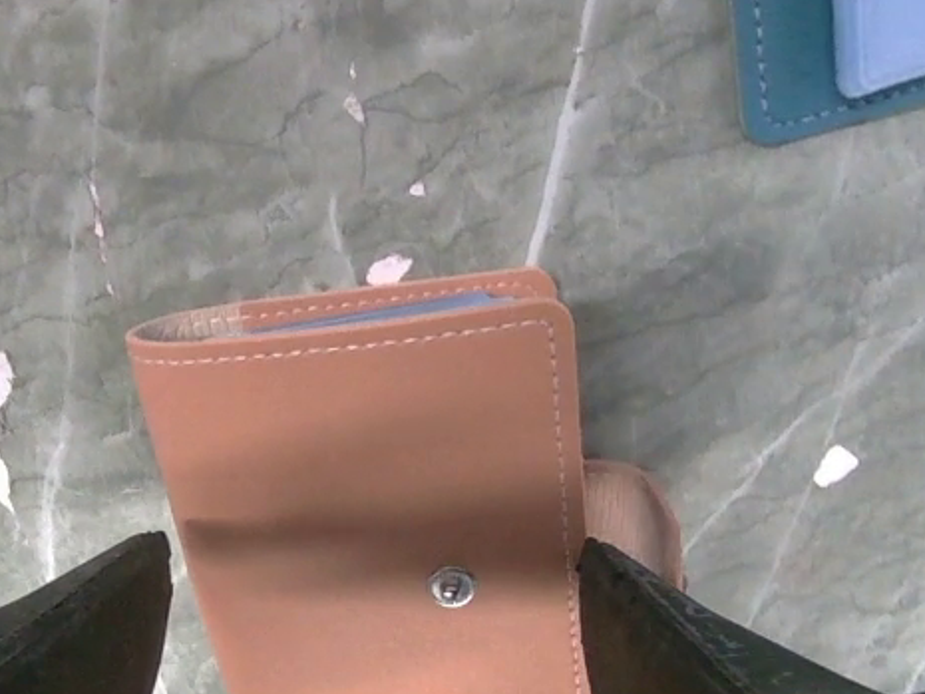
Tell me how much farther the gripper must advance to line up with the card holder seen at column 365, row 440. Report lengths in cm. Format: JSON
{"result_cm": 1}
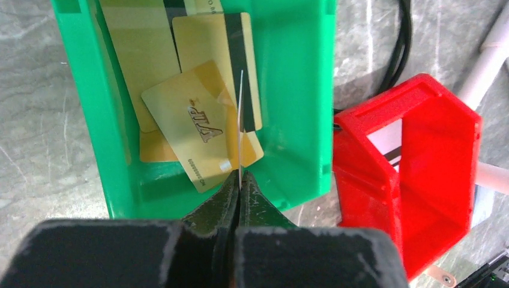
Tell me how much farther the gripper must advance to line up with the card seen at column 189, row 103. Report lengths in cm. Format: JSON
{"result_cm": 5}
